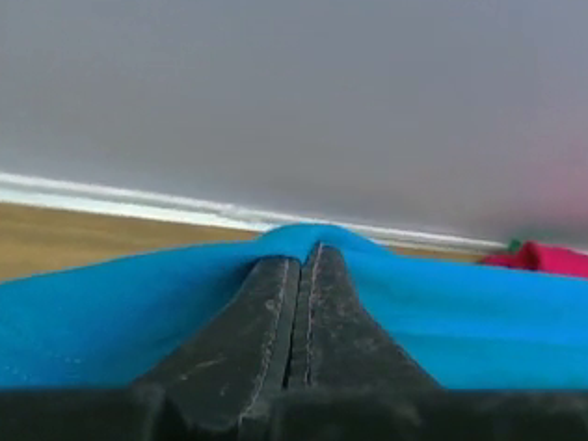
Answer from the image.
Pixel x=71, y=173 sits 57.4 centimeters from the camera.
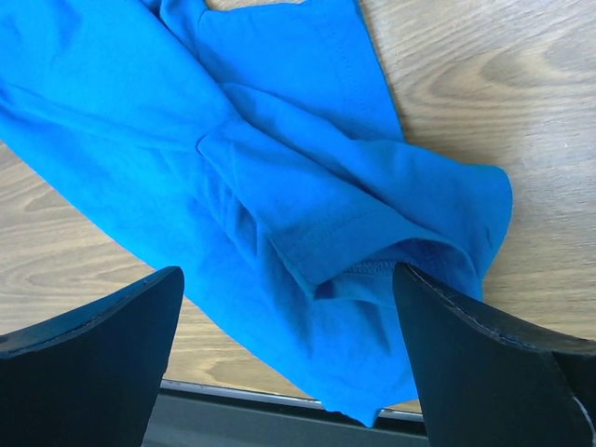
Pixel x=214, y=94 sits 18.1 centimeters from the camera.
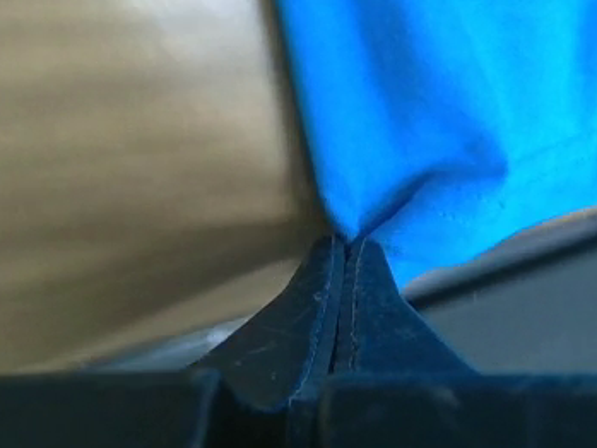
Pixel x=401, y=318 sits 9.7 centimeters from the camera.
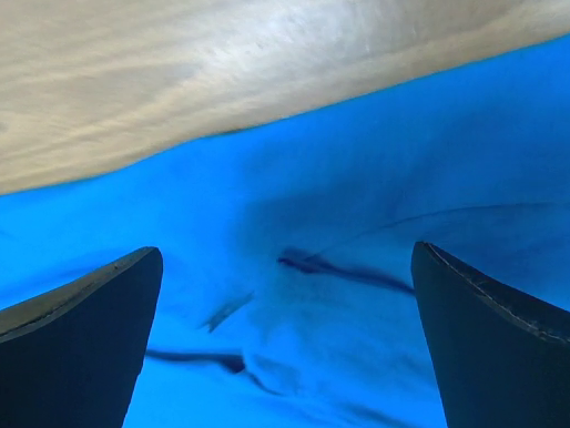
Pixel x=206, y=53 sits 16.9 centimeters from the camera.
